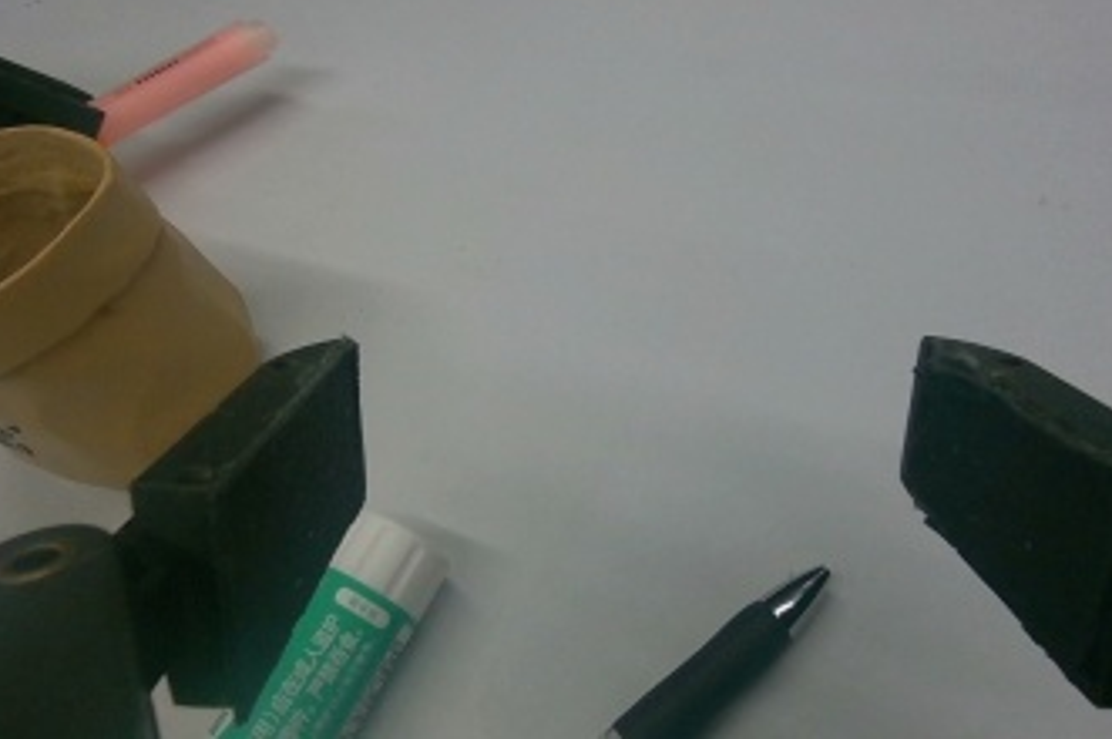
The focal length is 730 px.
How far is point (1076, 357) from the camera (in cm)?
17.9
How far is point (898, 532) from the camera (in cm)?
16.1
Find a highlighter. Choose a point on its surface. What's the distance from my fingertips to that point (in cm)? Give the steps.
Where the fingertips would meet: pixel (623, 377), depth ~ 11.2 cm
Highlighter: pixel (240, 45), depth ~ 31.2 cm
Forward = object depth - fingertip depth = 31.2 - 11.2 = 20.0 cm
Right of the fingertips ~ -14.9 cm
Down from the fingertips ~ -13.1 cm
Total distance = sqrt(forward**2 + right**2 + down**2) = sqrt(20.0**2 + (-14.9)**2 + (-13.1)**2) = 28.2 cm
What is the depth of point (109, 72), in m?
0.387
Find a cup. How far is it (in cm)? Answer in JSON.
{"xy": [62, 324], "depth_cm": 16.3}
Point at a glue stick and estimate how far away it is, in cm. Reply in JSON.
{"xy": [381, 579], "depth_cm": 15.3}
